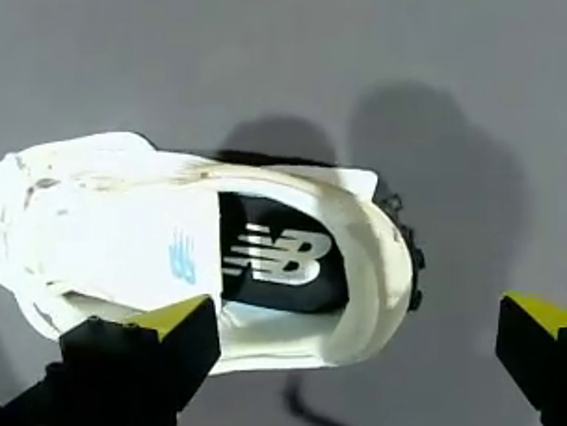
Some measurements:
Input: I'm wondering how far the surface at <316, 227> is from the surface at <422, 421>. [mm] No need to be exact. Say it as you would aloud.
Output: One hundred seventy-three millimetres.
Input: I want to know how far the surface at <224, 71> is from the surface at <400, 378>. [mm] No need to be exact. Say it as you would aloud.
Output: Two hundred thirty-one millimetres.
Input: How far is the surface at <224, 71> from where the picture was taken in mm? No need to be exact. Say it as you would aloud.
Output: Two hundred thirty-four millimetres.
Input: the surface at <106, 259> or the surface at <400, 378> nearer to camera
Output: The surface at <106, 259>.
Input: Between the surface at <80, 224> and the surface at <106, 259>, what's the distance in mm? No need to be exact. Say it as you would aloud.
Output: Twenty-three millimetres.
Input: Estimate depth: the surface at <80, 224>. [mm] No need to be exact. Say it as you would aloud.
Output: One hundred eighty-six millimetres.
Input: Tell me how far into the scene the surface at <534, 125> sits, measured from the camera. [mm] No need to be exact. Say it as you would aloud.
Output: Two hundred fifteen millimetres.
